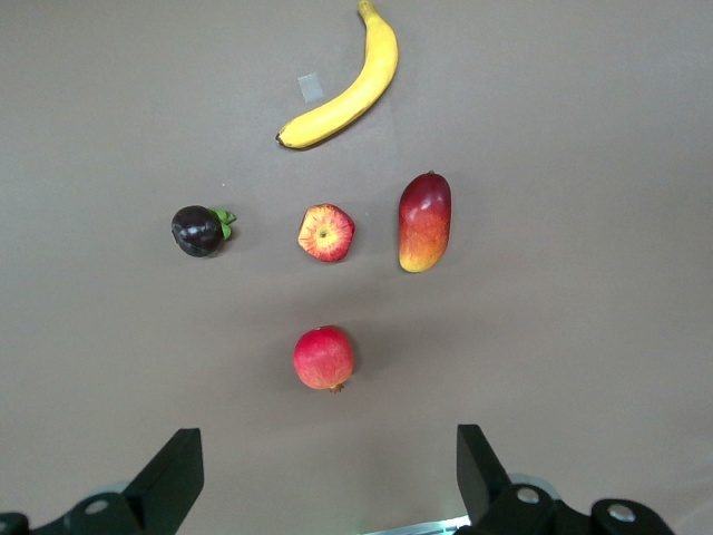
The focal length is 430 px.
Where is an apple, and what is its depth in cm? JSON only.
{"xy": [324, 232], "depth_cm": 50.6}
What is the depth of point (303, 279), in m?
0.572
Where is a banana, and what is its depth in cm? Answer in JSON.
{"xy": [351, 91], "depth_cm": 50.2}
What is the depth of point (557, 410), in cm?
62.1
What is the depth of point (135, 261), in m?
0.560
